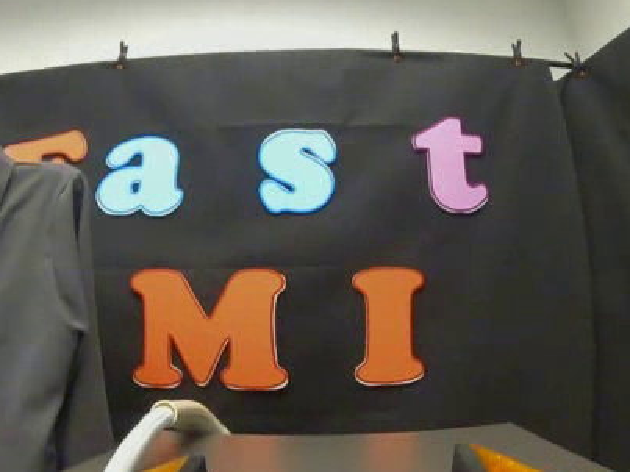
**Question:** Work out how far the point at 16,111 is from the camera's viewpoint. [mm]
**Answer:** From the viewpoint of this photo, the point at 16,111 is 1404 mm away.

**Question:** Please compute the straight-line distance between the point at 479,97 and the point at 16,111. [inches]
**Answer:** The vector from the point at 479,97 to the point at 16,111 has a length of 56.9 in.

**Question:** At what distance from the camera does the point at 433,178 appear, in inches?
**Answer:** From the lens, the point at 433,178 is about 52.8 in away.

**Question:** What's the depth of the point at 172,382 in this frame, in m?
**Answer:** The point at 172,382 is at a depth of 1.198 m.

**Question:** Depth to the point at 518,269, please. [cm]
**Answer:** The z-distance from the camera to the point at 518,269 is 128.5 cm.

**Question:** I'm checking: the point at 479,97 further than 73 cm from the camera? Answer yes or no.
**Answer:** Yes

